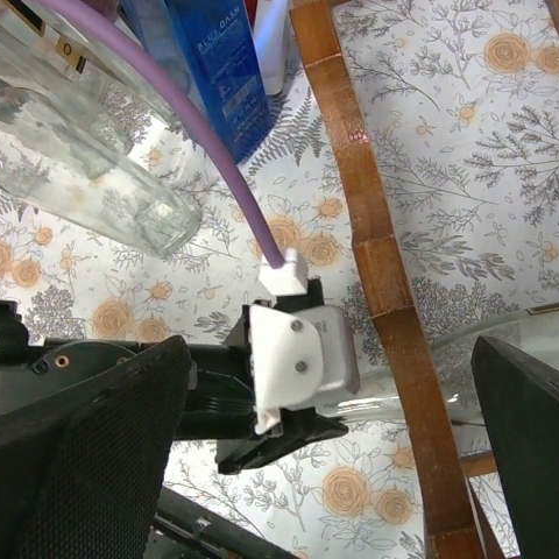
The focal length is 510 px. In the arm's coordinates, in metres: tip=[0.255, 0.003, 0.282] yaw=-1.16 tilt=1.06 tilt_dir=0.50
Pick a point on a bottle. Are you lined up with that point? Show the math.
Bottle: pixel (41, 157)
Spot straight below the gripper: (388, 365)
Offset right in the image ~ -0.212 m
Offset up in the image ~ 0.129 m
Image right, in the arm's axes = (cos(yaw), sin(yaw)) = (cos(-1.16), sin(-1.16)) = (0.399, -0.917)
Image up, in the arm's axes = (-sin(yaw), cos(yaw)) = (0.917, 0.399)
Move = offset right * image right + offset up * image up = -0.212 * (0.399, -0.917) + 0.129 * (0.917, 0.399) = (0.034, 0.246) m
Target = tip + move = (0.255, 0.003) + (0.034, 0.246) = (0.289, 0.249) m
Distance to move = sqrt(0.034**2 + 0.246**2) = 0.248 m
Lined up (within 0.02 m)? 0.248 >= 0.02, so no
